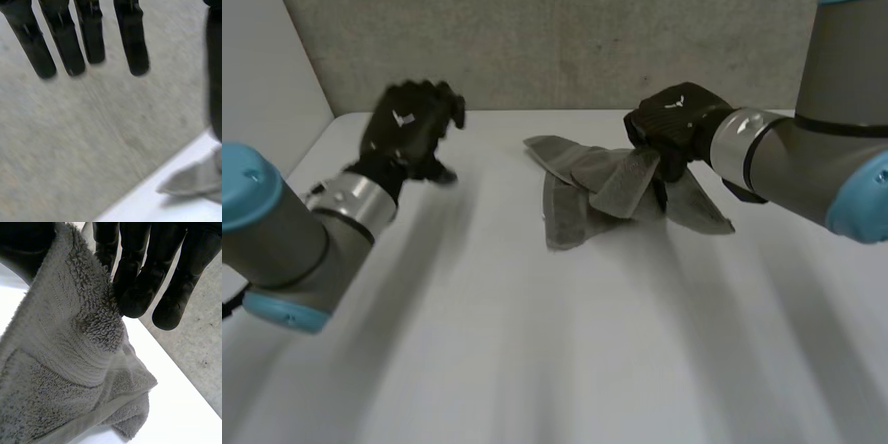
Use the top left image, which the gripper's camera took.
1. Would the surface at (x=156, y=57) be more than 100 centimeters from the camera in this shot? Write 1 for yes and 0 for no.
0
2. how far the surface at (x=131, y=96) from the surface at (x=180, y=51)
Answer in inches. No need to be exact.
10 inches
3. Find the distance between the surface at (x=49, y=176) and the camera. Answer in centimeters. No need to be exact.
55 centimeters
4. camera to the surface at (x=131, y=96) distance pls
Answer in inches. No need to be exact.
25 inches
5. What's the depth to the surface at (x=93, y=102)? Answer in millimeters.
610 millimeters
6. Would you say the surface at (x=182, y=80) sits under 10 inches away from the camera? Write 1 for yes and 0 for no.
0
